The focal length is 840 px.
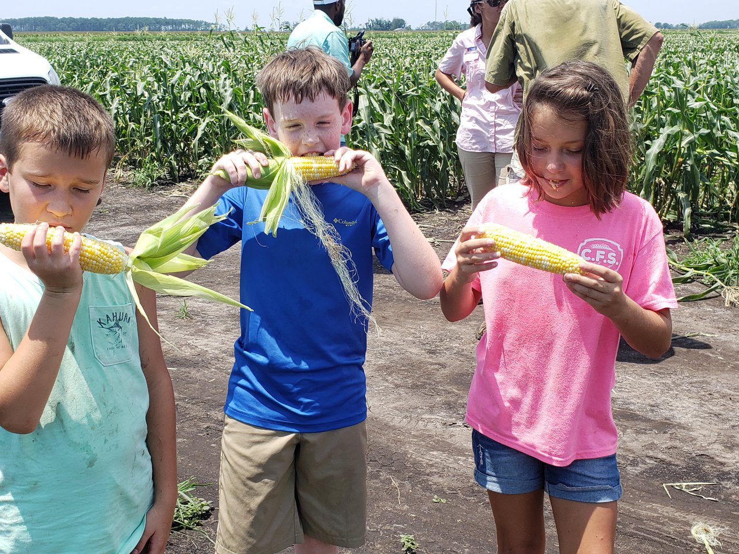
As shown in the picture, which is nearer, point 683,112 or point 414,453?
point 414,453

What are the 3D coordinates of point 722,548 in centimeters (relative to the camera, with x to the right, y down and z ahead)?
(127, 98, 305)

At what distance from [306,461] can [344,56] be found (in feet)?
14.5

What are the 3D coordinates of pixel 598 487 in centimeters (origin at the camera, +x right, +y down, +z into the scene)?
(56, 52, 207)

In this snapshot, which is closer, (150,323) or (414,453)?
(150,323)

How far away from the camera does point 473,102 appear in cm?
614

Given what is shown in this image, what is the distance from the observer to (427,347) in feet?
17.0

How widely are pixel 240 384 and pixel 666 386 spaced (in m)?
3.09

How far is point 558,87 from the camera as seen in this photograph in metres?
2.04

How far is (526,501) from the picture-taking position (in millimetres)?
2184

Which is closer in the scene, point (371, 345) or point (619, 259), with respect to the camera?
point (619, 259)

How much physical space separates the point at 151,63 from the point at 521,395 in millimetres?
11923

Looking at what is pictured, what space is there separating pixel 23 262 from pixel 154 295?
0.99ft

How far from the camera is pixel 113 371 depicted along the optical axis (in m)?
1.80

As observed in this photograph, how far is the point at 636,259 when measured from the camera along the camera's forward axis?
6.96 ft

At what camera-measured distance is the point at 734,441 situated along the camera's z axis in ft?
12.9

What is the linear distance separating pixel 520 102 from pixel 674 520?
10.6 ft

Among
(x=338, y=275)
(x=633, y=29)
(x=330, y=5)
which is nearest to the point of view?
(x=338, y=275)

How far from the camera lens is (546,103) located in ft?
6.75

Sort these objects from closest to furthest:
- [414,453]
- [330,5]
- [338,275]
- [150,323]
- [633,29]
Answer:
[150,323] → [338,275] → [414,453] → [633,29] → [330,5]

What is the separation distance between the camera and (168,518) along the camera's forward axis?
1.94 m

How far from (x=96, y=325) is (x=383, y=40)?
119 feet

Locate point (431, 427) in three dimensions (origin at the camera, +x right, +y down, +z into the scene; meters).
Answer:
(0.30, 0.73, 4.05)
